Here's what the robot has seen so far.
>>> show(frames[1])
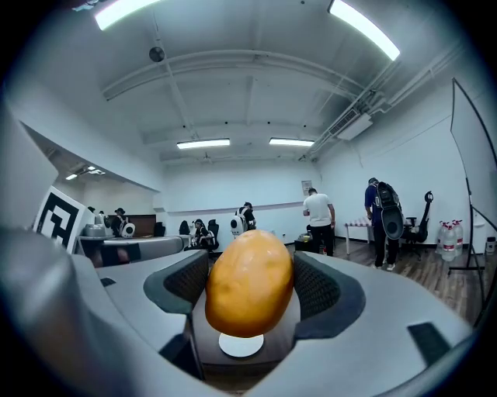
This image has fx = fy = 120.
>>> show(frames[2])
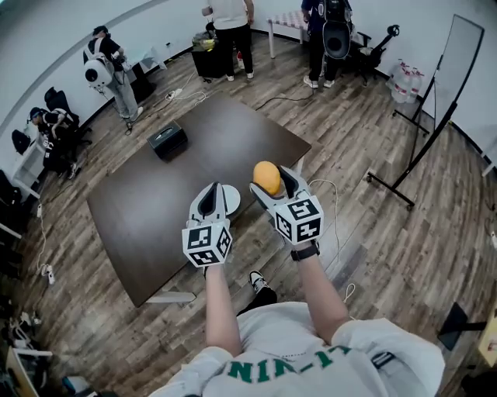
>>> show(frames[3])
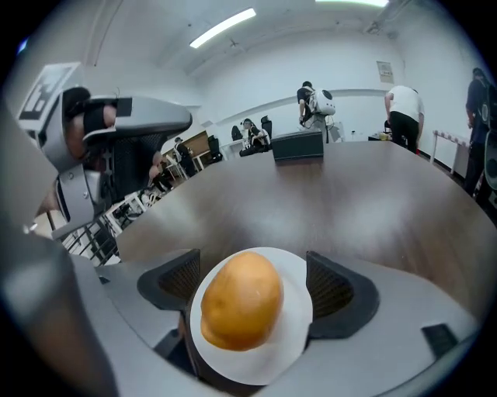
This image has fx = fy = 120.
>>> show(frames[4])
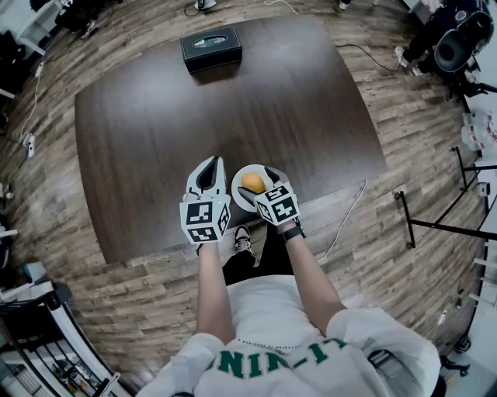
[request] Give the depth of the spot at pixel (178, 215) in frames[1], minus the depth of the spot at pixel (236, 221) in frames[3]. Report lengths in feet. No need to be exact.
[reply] 12
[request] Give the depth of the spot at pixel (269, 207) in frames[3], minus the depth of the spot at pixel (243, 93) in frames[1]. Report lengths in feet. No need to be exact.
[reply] -6
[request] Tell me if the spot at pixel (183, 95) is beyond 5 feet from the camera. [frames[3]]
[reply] yep
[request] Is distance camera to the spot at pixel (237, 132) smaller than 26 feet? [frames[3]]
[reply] yep
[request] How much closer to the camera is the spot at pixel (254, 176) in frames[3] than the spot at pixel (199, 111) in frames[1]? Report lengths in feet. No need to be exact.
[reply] 6
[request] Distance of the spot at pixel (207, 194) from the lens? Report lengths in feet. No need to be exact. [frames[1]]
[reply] 13
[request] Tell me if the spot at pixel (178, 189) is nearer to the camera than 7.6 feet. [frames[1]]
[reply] nope
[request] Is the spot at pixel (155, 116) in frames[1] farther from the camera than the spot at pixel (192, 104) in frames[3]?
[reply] nope
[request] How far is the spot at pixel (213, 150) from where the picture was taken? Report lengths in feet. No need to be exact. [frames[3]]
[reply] 13
